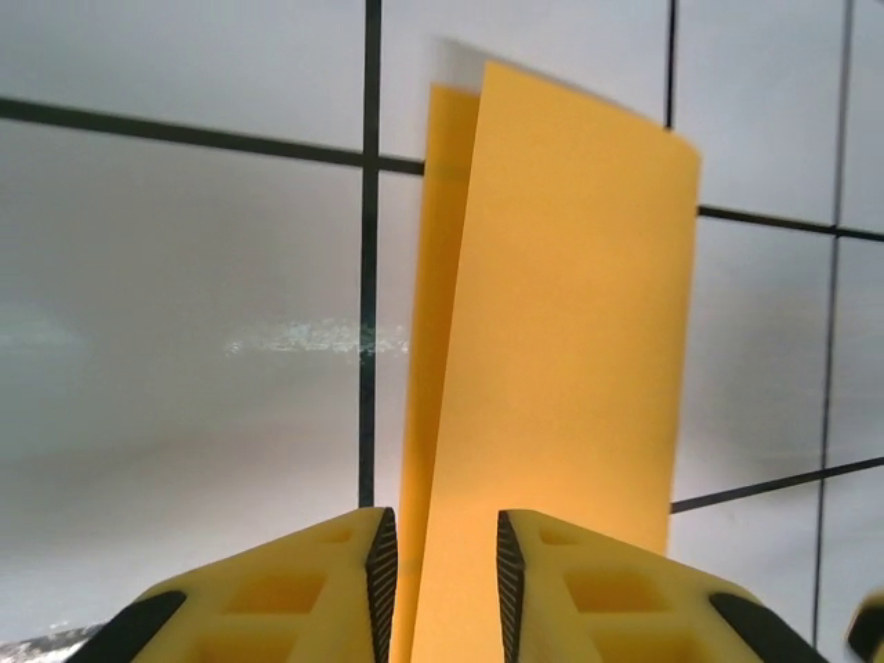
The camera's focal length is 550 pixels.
- how much do we shift the wrist sideways to center the fingers on the paper at x=567, y=347
(A) 3.5 centimeters left (B) 3.5 centimeters right
- (B) 3.5 centimeters right
- Going 10 centimeters along the direction the fingers point: short of the paper at x=567, y=347 still?
(A) No (B) Yes
- (A) No
